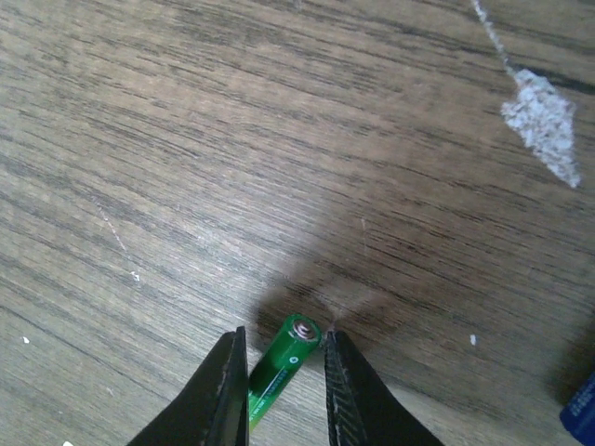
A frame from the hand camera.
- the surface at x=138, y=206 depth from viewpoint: 10 centimetres
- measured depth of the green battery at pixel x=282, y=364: 9 centimetres
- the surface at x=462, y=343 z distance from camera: 9 centimetres
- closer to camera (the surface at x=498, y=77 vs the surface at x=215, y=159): the surface at x=498, y=77
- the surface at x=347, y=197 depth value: 8 centimetres
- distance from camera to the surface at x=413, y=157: 8 centimetres
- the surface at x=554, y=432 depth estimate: 8 centimetres
